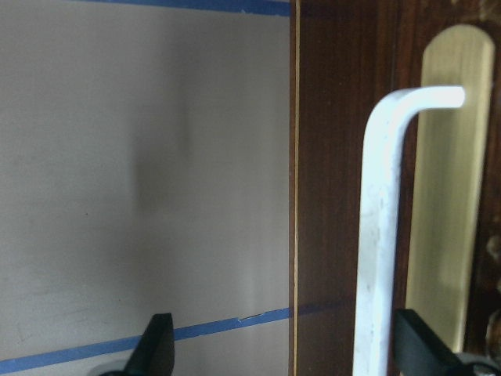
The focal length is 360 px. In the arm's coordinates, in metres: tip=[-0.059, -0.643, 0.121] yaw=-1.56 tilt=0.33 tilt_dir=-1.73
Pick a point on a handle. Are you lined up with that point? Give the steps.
Handle: pixel (392, 113)
Where the gripper would land: (217, 239)
Error right in the picture ~ 0.026 m
Error up in the picture ~ 0.088 m
Picture right, in the arm's axes = (cos(yaw), sin(yaw)) = (cos(-1.56), sin(-1.56)) = (0.011, -1.000)
Picture up, in the arm's axes = (-sin(yaw), cos(yaw)) = (1.000, 0.011)
Move = error right * picture right + error up * picture up = 0.026 * (0.011, -1.000) + 0.088 * (1.000, 0.011) = (0.088, -0.025) m
Goal = tip + move = (-0.059, -0.643) + (0.088, -0.025) = (0.029, -0.668) m
Distance to move = sqrt(0.088**2 + (-0.025)**2) = 0.091 m
Lined up (within 0.02 m)? 0.091 >= 0.02, so no
